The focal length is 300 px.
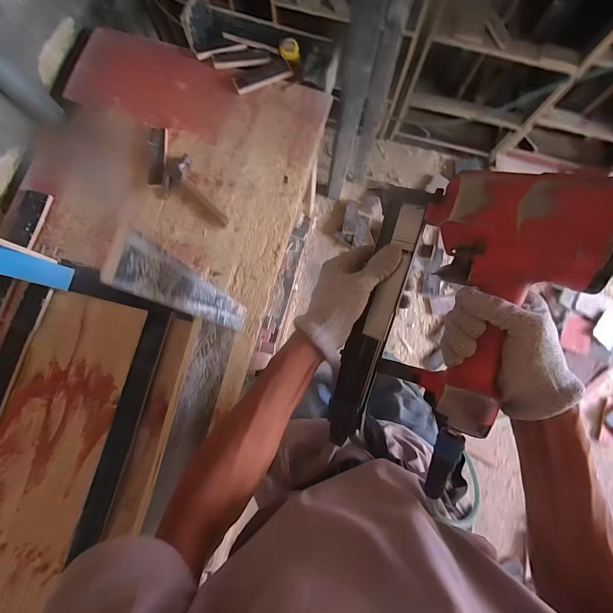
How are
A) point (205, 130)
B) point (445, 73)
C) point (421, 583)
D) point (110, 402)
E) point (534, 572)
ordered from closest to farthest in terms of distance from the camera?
point (421, 583)
point (534, 572)
point (110, 402)
point (205, 130)
point (445, 73)

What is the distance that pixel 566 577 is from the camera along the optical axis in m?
0.278

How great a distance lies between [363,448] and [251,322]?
510mm

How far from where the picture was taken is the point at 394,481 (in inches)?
13.11

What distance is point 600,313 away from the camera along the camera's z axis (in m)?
1.505

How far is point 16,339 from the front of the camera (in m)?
0.838

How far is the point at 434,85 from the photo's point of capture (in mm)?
1500

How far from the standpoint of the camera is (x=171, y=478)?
60.3 centimetres

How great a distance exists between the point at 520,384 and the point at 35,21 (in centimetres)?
141.6

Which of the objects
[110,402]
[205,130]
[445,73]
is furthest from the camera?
[445,73]

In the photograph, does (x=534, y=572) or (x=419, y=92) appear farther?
(x=419, y=92)

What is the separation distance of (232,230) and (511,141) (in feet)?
4.938

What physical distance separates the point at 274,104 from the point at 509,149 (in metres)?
1.311

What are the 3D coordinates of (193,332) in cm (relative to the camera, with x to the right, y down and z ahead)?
(-21.7, 5.1, 58.0)

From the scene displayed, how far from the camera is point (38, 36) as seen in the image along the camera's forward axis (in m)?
0.862

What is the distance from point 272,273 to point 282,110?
52.0cm

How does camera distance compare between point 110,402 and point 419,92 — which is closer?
point 110,402

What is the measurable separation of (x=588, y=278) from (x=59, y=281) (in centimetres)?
106.5

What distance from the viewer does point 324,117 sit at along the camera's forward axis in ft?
3.095

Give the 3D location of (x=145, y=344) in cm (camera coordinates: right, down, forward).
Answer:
(-43.8, 10.3, 82.1)

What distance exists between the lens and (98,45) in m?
0.969

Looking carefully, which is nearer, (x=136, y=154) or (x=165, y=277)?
(x=165, y=277)

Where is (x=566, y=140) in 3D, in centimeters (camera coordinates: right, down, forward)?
(128.8, -82.3, 149.7)
